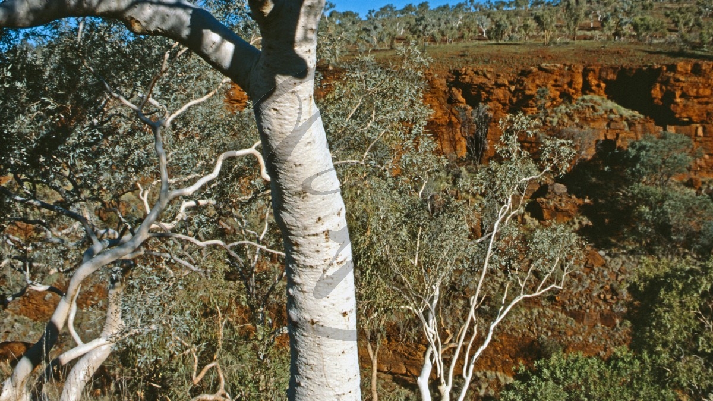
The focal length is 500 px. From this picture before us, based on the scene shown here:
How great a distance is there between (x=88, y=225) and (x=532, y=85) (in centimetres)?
1655

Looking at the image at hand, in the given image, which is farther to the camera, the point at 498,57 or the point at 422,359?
the point at 498,57

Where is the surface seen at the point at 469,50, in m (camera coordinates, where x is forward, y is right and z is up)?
(22.16, 5.01, 6.62)

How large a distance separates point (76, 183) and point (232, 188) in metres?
1.74

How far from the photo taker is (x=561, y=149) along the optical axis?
7906 millimetres

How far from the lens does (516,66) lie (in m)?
19.0

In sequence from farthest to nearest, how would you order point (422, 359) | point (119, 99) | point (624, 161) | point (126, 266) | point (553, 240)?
point (624, 161), point (422, 359), point (553, 240), point (126, 266), point (119, 99)

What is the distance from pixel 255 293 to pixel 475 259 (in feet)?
12.9

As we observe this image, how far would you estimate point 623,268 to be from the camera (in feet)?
43.7

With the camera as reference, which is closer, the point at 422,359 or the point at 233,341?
the point at 233,341

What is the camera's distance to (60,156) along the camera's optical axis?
5.04 meters

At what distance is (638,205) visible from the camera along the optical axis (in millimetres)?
14859

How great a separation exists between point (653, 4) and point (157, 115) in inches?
1348

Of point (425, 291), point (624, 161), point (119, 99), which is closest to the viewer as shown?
point (119, 99)

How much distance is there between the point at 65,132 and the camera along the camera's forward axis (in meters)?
5.04

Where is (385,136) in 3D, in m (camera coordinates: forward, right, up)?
(6.50, 0.38, 0.83)

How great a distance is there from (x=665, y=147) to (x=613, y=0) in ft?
62.9

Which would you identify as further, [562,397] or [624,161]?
[624,161]

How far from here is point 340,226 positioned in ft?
5.62

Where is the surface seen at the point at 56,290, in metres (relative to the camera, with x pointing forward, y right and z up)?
(5.61, -3.36, -1.00)

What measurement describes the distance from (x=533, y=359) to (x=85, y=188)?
9932 millimetres

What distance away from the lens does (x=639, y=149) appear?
15.6 meters

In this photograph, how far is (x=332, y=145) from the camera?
614 cm
